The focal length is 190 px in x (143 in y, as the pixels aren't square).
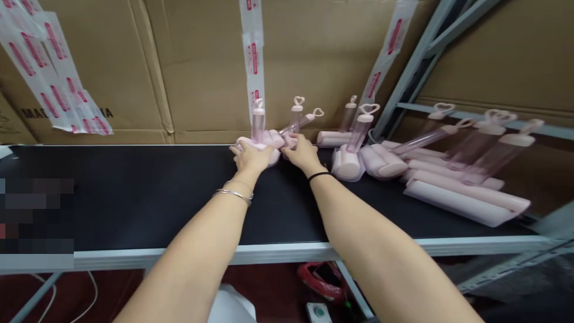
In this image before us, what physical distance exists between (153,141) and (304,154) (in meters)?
0.433

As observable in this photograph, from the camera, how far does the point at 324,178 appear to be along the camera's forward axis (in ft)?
1.115

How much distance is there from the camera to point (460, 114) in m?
0.478

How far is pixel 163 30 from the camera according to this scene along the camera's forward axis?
319mm

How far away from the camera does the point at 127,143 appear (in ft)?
1.465

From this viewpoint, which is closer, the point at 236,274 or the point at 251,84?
the point at 251,84

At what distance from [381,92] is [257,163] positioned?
1.510ft

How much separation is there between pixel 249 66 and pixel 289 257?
503mm

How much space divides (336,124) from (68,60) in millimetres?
705

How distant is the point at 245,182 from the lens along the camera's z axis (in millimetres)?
285

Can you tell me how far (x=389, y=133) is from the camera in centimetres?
66.3

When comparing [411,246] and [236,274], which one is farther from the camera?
[236,274]

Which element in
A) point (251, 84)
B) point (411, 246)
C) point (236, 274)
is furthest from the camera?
point (236, 274)

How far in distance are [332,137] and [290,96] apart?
7.67 inches

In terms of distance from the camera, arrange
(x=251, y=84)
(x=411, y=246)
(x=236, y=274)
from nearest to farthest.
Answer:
(x=411, y=246) < (x=251, y=84) < (x=236, y=274)

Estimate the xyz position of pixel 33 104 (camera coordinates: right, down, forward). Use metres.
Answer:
(-0.629, -0.189, 0.310)

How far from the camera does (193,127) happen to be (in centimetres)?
49.4

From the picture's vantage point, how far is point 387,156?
1.486 ft

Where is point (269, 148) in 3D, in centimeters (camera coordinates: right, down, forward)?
(-3.8, -3.6, 39.1)

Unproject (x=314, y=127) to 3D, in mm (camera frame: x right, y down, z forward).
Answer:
(77, -139, 599)

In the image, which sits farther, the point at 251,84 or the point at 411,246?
the point at 251,84

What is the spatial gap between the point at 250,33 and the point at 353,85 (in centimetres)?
31.1

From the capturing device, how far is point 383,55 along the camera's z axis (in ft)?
1.634
